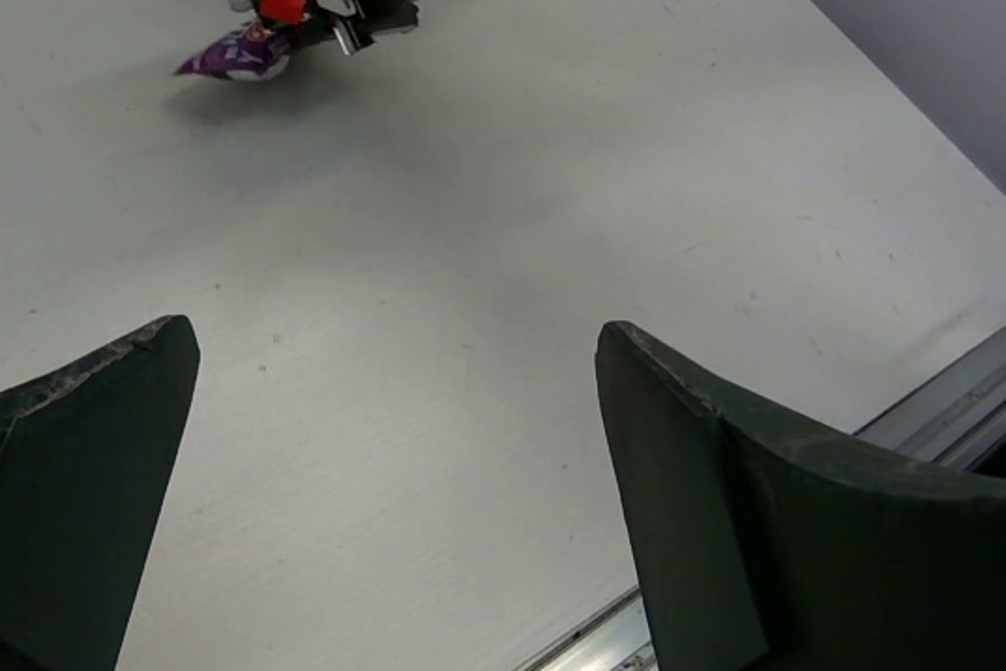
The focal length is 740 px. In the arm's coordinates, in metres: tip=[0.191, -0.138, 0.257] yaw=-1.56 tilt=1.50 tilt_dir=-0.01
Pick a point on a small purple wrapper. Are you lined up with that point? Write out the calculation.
Small purple wrapper: at (255, 53)
Spot straight below the gripper: (268, 576)
Gap right in the picture ≈ -0.048 m
Gap up in the picture ≈ 0.271 m
Picture right, in the arm's axes = (cos(yaw), sin(yaw)) = (cos(-1.56), sin(-1.56)) = (0.011, -1.000)
Picture up, in the arm's axes = (-sin(yaw), cos(yaw)) = (1.000, 0.011)
Move = gap right * picture right + gap up * picture up = -0.048 * (0.011, -1.000) + 0.271 * (1.000, 0.011) = (0.270, 0.051) m
Target = tip + move = (0.191, -0.138) + (0.270, 0.051) = (0.461, -0.087) m
Distance to move = sqrt(0.270^2 + 0.051^2) = 0.275 m
Lined up (within 0.02 m)? 0.275 >= 0.02, so no
